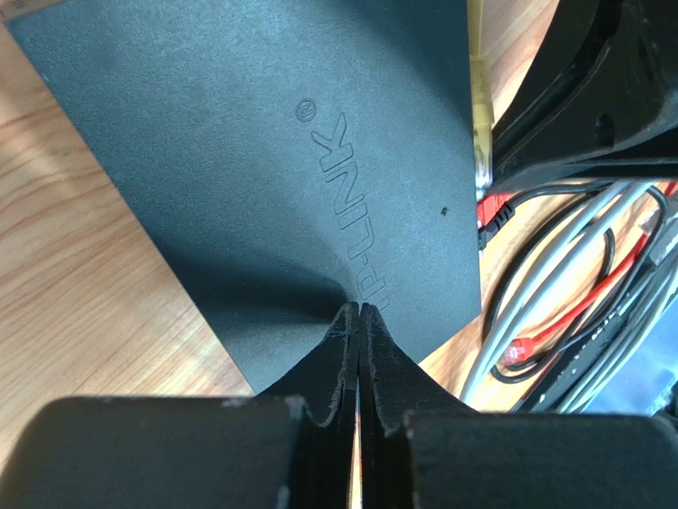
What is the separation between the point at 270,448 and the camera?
3.1 cm

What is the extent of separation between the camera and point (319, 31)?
10.2 centimetres

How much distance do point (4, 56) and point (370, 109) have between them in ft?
0.260

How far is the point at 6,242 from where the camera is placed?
0.111m

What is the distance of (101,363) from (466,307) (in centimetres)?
13.6

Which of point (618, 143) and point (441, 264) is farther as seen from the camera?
point (441, 264)

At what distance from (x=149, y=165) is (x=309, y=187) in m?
0.040

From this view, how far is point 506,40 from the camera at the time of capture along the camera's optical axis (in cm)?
16.9

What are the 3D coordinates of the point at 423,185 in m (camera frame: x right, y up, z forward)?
(0.027, 0.022, 0.144)

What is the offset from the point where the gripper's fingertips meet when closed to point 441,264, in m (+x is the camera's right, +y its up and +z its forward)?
(0.031, 0.017, 0.019)

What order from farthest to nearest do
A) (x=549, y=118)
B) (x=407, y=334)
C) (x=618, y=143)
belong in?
(x=407, y=334) > (x=549, y=118) > (x=618, y=143)

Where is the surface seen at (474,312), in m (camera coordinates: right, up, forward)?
(0.060, -0.026, 0.198)

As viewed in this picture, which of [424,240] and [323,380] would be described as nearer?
[323,380]

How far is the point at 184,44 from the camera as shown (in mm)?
90

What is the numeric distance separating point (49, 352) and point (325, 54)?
0.108 m

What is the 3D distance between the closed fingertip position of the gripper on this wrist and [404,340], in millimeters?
37

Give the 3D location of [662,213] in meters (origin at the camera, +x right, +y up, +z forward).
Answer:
(0.235, 0.030, 0.320)

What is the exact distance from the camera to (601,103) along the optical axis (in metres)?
0.106

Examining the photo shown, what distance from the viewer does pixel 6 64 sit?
0.096m

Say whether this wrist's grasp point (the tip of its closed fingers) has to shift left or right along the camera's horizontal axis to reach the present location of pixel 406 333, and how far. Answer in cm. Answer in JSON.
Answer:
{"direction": "right", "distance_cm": 2.0}

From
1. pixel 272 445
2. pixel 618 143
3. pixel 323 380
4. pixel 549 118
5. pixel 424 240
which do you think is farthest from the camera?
pixel 424 240

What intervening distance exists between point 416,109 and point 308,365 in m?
0.077

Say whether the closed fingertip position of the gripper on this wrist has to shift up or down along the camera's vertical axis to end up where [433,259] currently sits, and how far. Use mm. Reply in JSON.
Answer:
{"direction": "up", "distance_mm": 18}

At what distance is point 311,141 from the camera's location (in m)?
0.115

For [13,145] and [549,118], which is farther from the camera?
[549,118]

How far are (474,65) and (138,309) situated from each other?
0.428ft

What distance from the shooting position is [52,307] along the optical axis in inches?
4.86
